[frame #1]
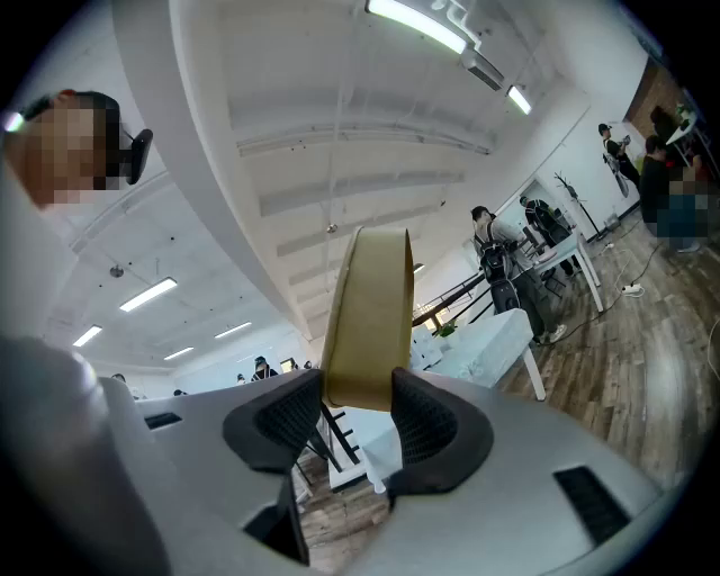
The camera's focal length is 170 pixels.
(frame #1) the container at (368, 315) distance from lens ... 0.1 m.
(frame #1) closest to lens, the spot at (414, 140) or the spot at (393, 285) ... The spot at (393, 285).
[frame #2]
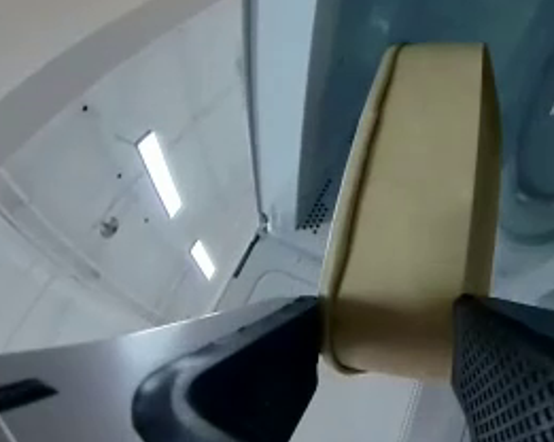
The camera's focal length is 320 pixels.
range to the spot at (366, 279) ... 0.1 m.
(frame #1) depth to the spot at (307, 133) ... 1.6 m.
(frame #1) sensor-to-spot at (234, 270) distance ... 3.5 m.
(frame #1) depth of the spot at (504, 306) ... 1.4 m.
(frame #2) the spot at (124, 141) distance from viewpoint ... 3.6 m.
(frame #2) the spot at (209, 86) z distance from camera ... 4.4 m.
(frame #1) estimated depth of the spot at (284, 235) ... 3.4 m.
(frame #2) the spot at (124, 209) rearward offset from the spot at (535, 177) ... 3.9 m.
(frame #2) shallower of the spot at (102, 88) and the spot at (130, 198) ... The spot at (102, 88).
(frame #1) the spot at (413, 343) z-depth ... 1.0 m.
